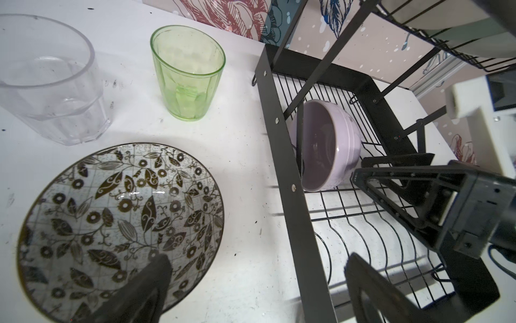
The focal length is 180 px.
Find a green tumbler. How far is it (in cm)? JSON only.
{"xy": [189, 55], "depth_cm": 25.6}
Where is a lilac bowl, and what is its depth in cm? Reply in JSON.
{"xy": [336, 138], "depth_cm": 19.4}
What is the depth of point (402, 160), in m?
0.240
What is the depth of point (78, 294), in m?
0.111
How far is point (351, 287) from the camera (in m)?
0.088
